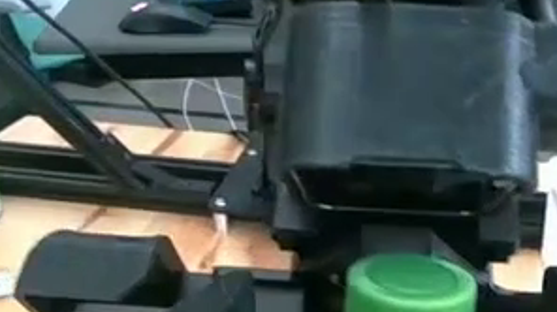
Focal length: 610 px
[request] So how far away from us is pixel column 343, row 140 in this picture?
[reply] Around 11.1 cm.
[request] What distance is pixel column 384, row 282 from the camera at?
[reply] Around 10.1 cm.
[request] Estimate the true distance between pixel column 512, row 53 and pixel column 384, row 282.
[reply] Around 4.9 cm.
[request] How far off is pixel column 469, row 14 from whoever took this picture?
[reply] Around 11.4 cm.
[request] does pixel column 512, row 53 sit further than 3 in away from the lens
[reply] Yes.
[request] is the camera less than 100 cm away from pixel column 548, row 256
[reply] Yes.
